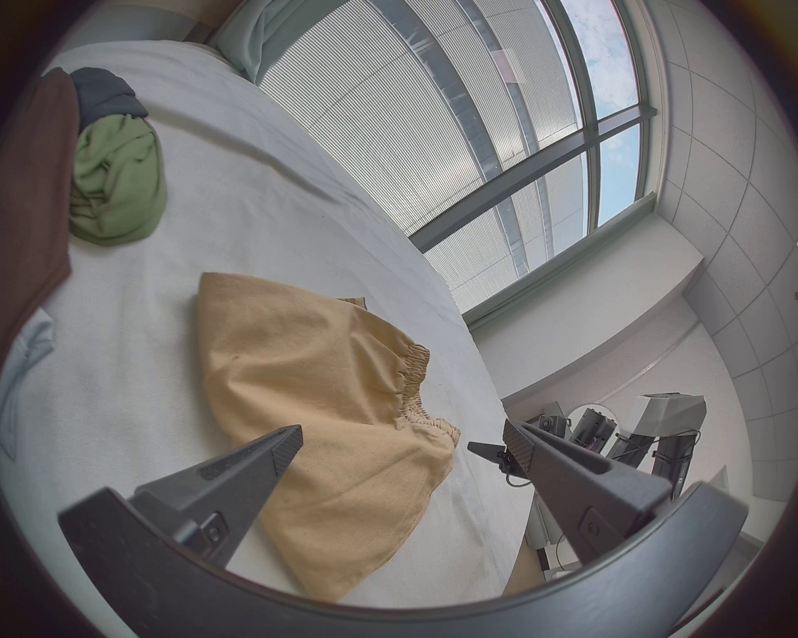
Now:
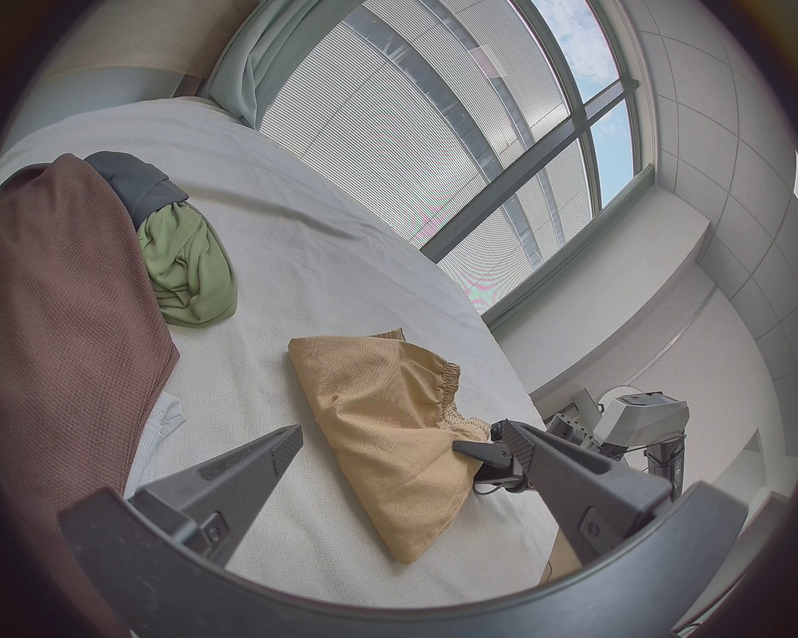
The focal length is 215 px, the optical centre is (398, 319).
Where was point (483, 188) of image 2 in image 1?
[479, 186]
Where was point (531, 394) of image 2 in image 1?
[503, 400]
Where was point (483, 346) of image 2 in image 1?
[461, 342]
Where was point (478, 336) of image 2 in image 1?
[456, 331]
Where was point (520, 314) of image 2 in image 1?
[501, 318]
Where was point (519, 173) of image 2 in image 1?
[518, 177]
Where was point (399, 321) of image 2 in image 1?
[365, 292]
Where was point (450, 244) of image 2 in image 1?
[441, 235]
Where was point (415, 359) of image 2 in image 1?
[374, 333]
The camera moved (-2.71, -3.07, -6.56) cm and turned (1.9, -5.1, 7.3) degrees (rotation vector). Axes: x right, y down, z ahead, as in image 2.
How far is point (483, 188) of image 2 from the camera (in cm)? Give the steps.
Same point in image 1: (479, 186)
Lens distortion: too large to triangulate
Depth ≈ 126.0 cm
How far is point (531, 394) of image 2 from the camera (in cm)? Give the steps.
Same point in image 1: (503, 400)
Lens distortion: too large to triangulate
Depth ≈ 177.9 cm
